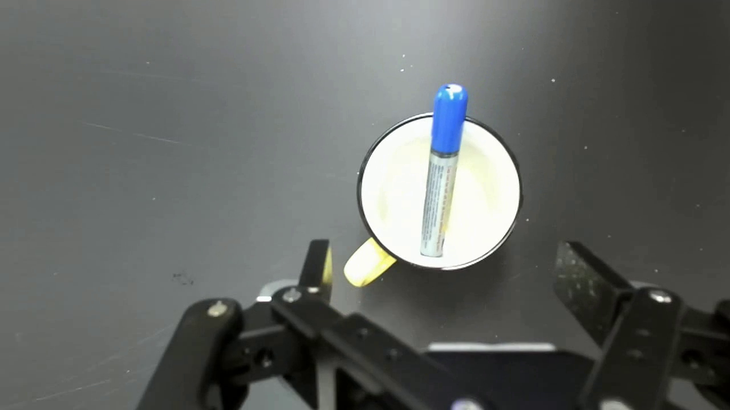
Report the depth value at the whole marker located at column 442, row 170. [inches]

Depth: 9.7 inches.

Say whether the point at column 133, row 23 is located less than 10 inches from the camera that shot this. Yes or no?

No.

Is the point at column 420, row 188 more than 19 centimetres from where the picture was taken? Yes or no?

Yes.

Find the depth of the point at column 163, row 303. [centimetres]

Its depth is about 34.8 centimetres.

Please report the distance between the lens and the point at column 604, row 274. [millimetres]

Around 130 millimetres.

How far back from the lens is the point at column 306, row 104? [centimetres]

I'd estimate 35.8 centimetres.

